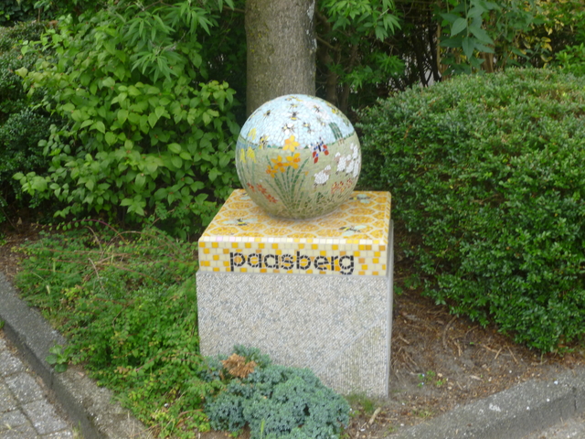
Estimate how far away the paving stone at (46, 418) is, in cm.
304.7
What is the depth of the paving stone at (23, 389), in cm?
322.4
